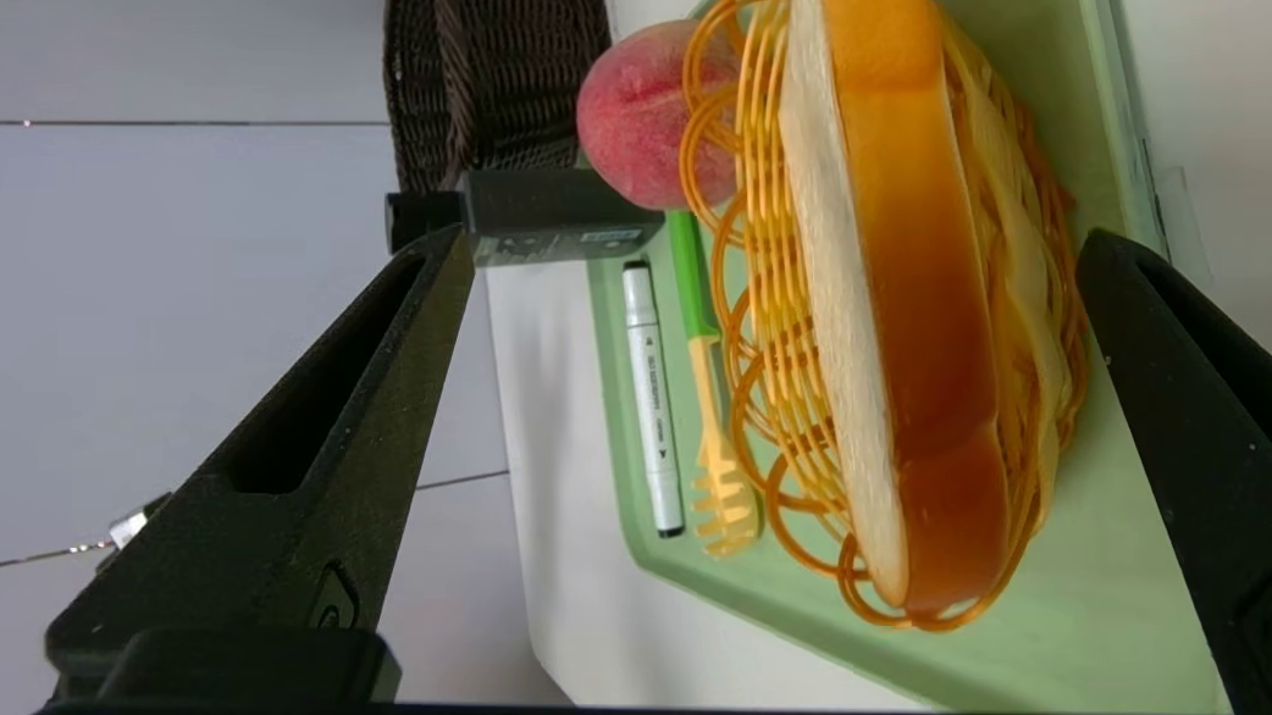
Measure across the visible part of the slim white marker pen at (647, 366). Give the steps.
Real size ~ 14.9 cm
Edges: (634, 263), (669, 536)
Size in the image = sqrt((669 - 634)**2 + (536 - 263)**2) = 275 px
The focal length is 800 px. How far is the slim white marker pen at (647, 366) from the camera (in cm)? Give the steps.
Depth = focal length * real size / size in the image = 800 * 14.9 / 275 = 43.3 cm
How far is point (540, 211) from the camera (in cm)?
39.1
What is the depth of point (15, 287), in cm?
73.6
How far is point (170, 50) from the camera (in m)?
0.66
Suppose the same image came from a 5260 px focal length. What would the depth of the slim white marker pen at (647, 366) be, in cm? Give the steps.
Depth = focal length * real size / size in the image = 5260 * 14.9 / 275 = 285.0 cm
